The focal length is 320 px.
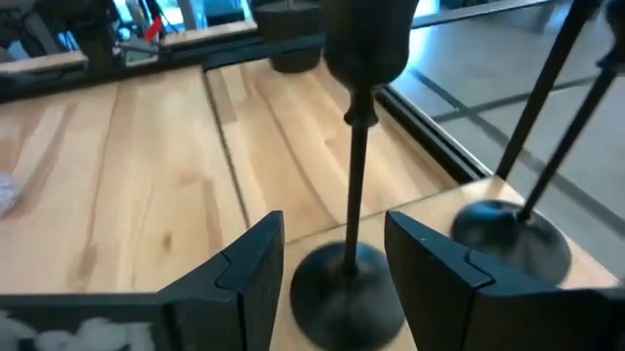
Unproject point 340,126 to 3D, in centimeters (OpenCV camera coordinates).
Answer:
(3.6, -5.9, 39.5)

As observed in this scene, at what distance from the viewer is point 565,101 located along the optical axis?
187.6 centimetres

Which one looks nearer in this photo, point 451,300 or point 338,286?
point 451,300

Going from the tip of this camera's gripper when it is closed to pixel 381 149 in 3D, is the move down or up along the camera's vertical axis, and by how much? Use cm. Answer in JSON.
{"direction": "up", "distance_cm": 4.6}

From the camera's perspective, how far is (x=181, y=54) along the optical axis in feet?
1.797

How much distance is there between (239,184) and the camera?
331mm

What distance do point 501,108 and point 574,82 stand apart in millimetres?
613

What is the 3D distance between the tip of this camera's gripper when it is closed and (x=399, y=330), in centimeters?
10.0

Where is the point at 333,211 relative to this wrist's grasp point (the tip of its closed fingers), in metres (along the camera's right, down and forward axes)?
(0.011, 0.016, 0.190)

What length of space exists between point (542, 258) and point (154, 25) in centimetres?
60.9

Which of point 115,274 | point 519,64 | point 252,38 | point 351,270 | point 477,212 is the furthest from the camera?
point 519,64

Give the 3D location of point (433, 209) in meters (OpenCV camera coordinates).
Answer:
(0.090, 0.026, 0.234)

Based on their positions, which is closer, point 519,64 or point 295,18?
point 295,18

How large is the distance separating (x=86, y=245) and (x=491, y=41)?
3.052 m

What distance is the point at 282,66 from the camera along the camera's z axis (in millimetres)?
500

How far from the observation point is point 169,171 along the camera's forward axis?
353mm

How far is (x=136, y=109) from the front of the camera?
17.92 inches

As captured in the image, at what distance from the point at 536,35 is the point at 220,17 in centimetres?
251.5

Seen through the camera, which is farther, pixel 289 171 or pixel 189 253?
pixel 289 171

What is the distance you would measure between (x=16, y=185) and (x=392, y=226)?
42.9 cm

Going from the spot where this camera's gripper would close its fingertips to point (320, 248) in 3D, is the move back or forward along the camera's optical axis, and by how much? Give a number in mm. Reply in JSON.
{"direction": "forward", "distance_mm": 99}

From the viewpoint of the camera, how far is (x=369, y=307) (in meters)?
0.172

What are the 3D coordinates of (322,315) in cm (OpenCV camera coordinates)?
(0.7, 7.8, 17.4)

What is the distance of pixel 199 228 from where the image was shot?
29.3 centimetres

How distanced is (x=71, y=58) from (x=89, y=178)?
0.360m

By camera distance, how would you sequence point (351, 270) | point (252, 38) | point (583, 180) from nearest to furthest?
point (351, 270) → point (252, 38) → point (583, 180)

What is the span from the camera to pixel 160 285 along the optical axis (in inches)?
9.97
